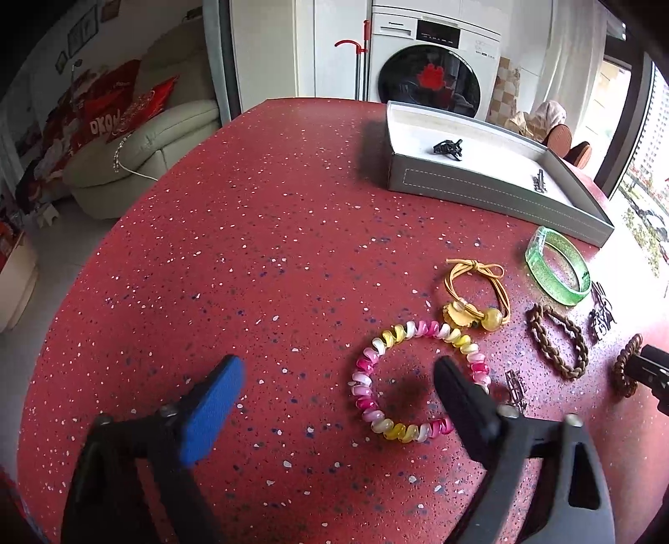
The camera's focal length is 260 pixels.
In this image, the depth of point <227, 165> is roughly 24.9 cm.
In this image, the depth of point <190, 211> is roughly 20.1 cm.
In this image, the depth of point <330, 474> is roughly 9.3 cm.
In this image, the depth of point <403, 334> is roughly 12.6 cm.
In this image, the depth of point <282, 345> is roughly 13.0 cm.
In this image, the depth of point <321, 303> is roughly 14.5 cm.
